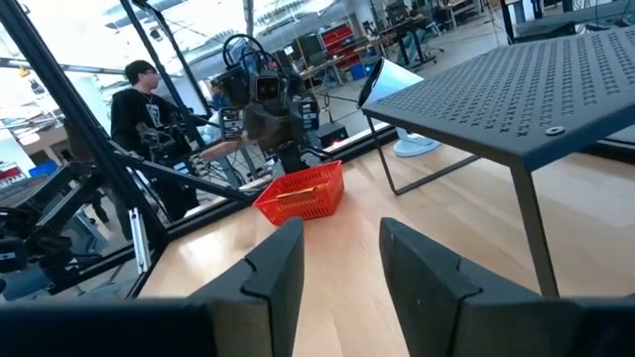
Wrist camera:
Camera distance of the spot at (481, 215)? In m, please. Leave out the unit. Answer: 0.39
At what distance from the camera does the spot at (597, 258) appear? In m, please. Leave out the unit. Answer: 0.28
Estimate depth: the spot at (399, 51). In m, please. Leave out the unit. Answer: 4.17
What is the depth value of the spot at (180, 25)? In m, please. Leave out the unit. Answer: 3.22
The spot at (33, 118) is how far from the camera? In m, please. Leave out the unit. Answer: 2.94
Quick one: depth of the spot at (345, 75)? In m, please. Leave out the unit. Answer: 4.06
